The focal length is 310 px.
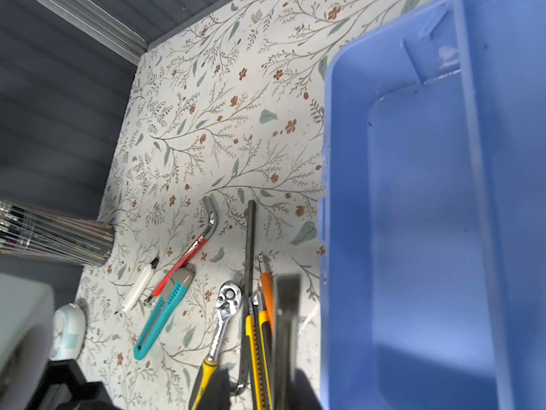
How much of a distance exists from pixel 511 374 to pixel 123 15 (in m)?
0.855

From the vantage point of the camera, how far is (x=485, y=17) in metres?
0.188

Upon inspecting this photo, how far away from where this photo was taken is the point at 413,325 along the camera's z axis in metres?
0.236

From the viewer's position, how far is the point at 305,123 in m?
0.358

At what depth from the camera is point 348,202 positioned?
25.0 centimetres

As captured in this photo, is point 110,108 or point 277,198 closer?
point 277,198

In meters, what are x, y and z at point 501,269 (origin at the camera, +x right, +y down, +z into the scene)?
(0.105, 0.028, 0.148)

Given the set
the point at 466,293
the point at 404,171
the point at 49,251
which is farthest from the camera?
the point at 49,251

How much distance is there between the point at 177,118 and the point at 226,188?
8.23 inches

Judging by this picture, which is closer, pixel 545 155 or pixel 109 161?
pixel 545 155

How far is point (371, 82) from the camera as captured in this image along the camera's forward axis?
0.281 meters

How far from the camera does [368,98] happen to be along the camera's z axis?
0.296 meters

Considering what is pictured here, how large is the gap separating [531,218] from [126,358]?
0.523m

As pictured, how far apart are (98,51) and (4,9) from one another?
0.575 feet

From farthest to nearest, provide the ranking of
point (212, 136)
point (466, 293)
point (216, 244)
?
point (212, 136), point (216, 244), point (466, 293)

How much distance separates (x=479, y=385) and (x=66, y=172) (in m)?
0.770

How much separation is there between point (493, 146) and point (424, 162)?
92mm

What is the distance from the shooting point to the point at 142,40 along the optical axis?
30.11 inches

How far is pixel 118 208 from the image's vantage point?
613 mm

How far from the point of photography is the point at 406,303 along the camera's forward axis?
244mm

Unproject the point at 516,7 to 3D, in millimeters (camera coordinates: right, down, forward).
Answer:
(134, -102, 181)

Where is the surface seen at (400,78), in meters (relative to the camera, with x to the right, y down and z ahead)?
(0.110, -0.103, 0.277)

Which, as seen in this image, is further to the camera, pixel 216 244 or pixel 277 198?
pixel 216 244
